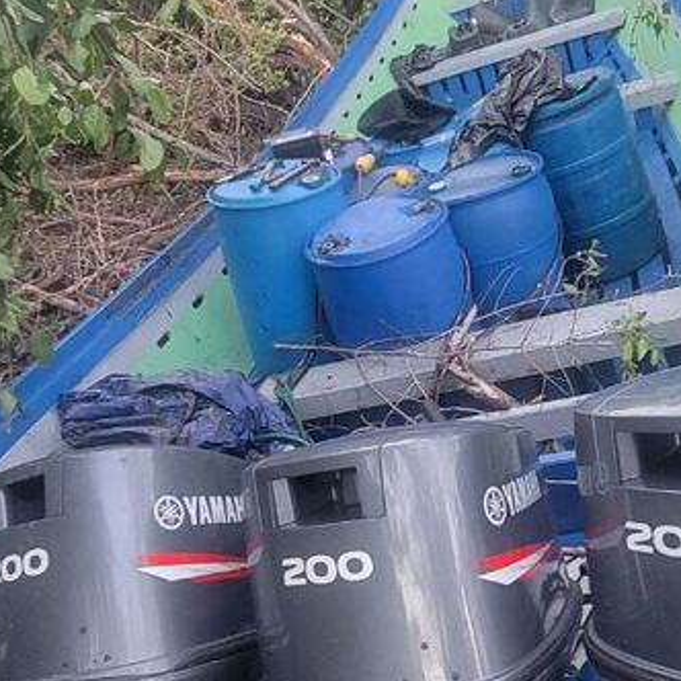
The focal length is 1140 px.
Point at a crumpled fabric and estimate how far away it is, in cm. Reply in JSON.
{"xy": [177, 415], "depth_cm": 320.9}
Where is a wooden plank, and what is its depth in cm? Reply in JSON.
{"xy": [538, 345], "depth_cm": 329.1}
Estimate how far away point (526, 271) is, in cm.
369.8
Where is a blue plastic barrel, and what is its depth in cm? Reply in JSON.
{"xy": [275, 255], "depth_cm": 362.0}
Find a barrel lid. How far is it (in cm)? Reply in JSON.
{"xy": [376, 230], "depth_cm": 344.3}
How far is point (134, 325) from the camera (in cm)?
363.1
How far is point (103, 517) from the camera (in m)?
2.33
